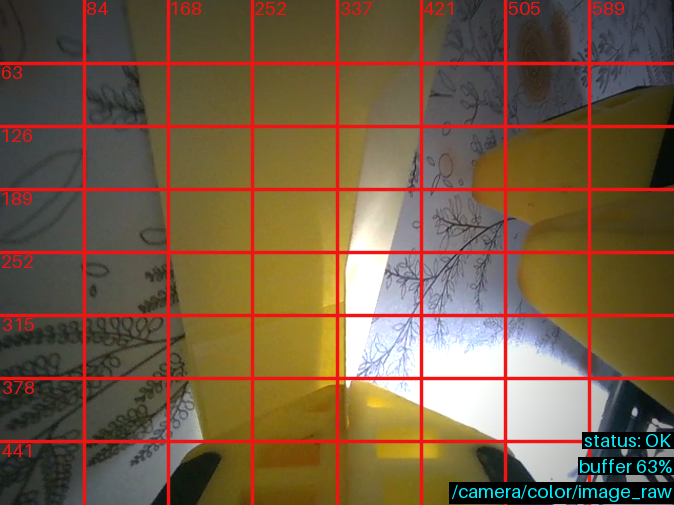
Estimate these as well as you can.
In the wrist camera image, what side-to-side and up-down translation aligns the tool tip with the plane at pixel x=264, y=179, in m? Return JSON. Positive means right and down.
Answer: {"right_m": -0.020, "down_m": -0.044}
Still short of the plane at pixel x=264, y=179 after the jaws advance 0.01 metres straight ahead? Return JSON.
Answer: {"answer": true}
